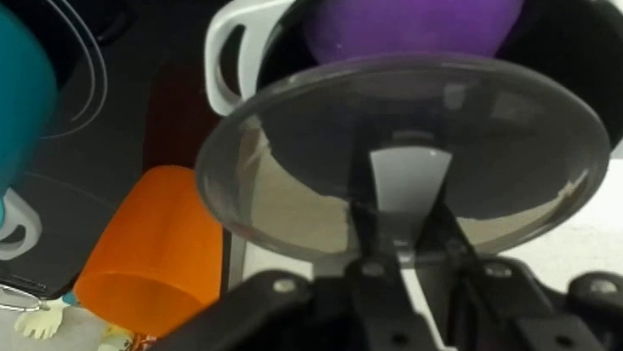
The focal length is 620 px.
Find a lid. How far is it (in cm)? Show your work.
Location: (288, 169)
Endpoints: (196, 170), (607, 142)
Size in the image = sqrt((607 - 196)^2 + (170 - 142)^2) = 412 px
Real size ≈ 10.3 cm
Distance = focal length * real size / size in the image = 620 * 10.3 / 412 = 15.5 cm
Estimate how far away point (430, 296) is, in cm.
15.3
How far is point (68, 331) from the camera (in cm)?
60.3
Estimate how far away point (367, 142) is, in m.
0.150
